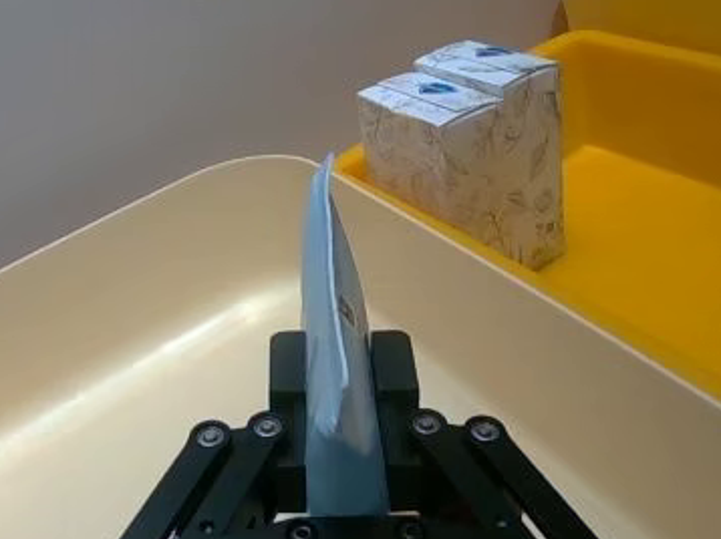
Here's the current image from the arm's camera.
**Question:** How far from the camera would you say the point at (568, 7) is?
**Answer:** Approximately 17.5in.

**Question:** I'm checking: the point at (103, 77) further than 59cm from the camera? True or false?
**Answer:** False.

